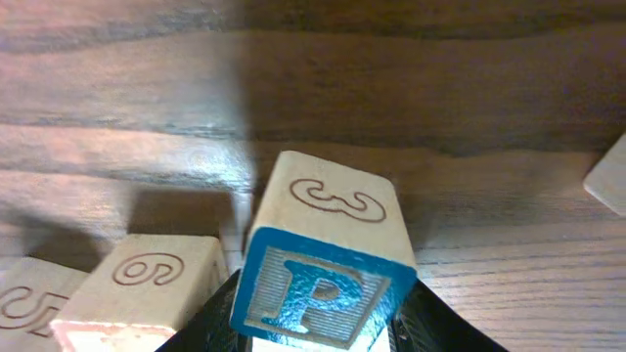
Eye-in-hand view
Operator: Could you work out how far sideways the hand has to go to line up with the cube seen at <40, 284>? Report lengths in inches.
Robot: 3.3 inches to the left
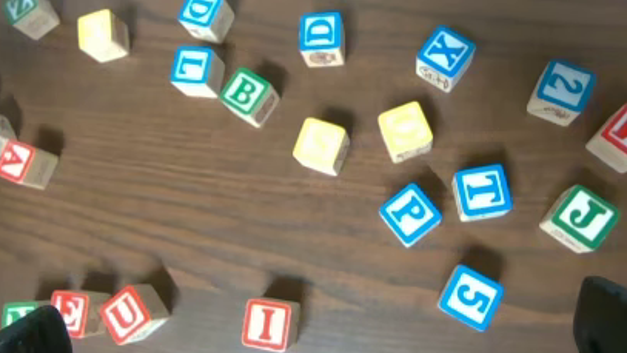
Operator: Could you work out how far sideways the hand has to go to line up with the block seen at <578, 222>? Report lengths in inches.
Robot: 6.5 inches to the right
